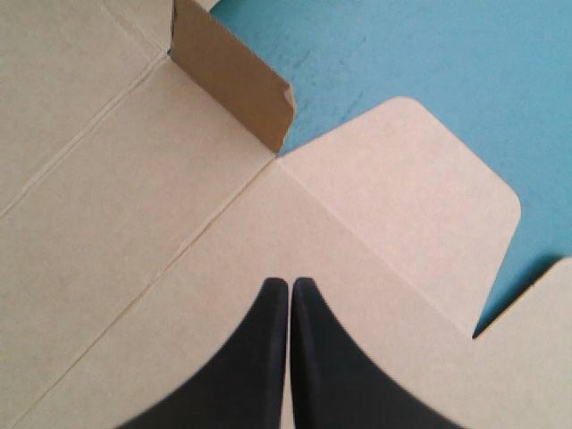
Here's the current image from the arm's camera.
**Looking at this photo, what's the depth of the spot at 374,248? (Unit: millimetres)**
304 mm.

**How far into the scene is the spot at 322,134, counting from the camera? (Unit: millimetres)**
302 mm.

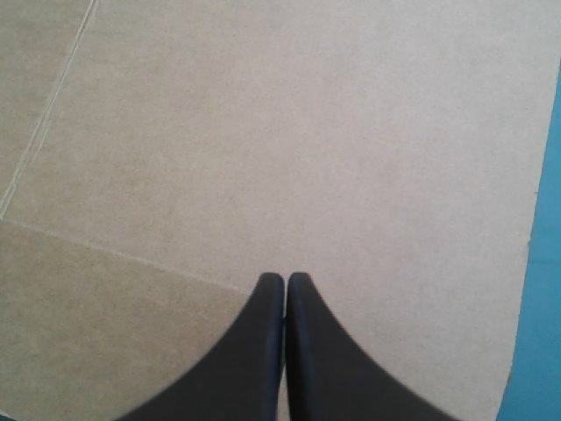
**Looking at this photo, what's the depth of the spot at 383,53? (Unit: millimetres)**
248 mm.

**How far into the scene is the spot at 244,247, counting from the camera? (Unit: millimetres)**
230 mm.

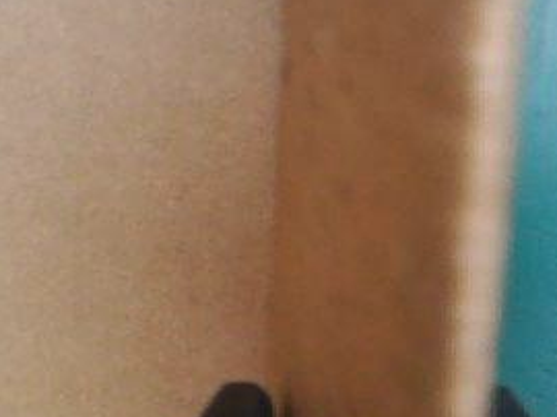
**Looking at this photo, what's the depth of the spot at 91,118? (Unit: millimetres)**
157 mm.

**How far into the scene is the spot at 539,261, counting from the camera? (Unit: millimetres)**
155 mm.

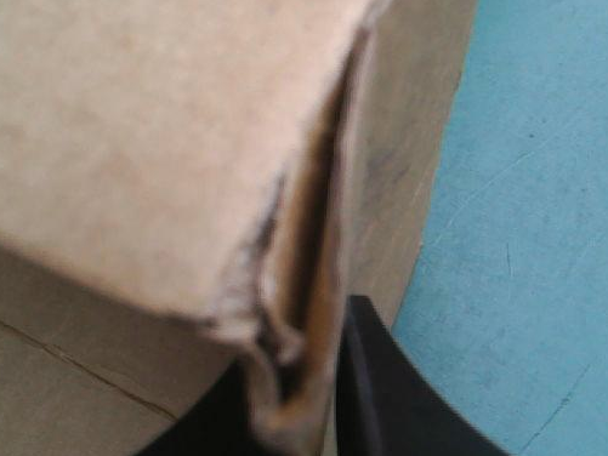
**Looking at this photo, what's the depth of the spot at 523,422? (Unit: millimetres)**
220 mm.

**How far into the scene is the spot at 356,450, counting from the camera? (Unit: millimetres)**
81 mm.

